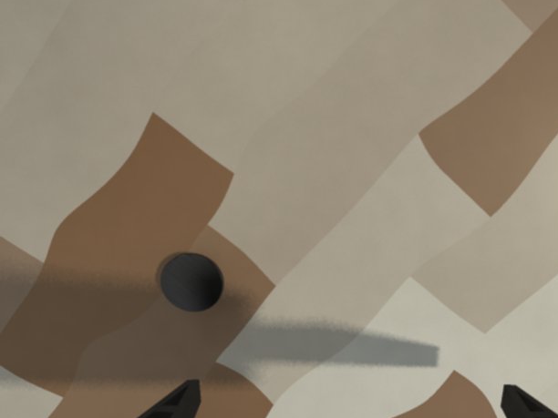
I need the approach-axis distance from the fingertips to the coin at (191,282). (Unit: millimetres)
About 14 mm, forward only.
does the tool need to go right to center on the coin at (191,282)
no
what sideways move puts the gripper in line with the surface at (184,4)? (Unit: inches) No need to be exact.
Close to 2 in to the left.
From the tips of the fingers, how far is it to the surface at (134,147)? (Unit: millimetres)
About 100 mm straight-line.
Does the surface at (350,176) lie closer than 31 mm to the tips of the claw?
no
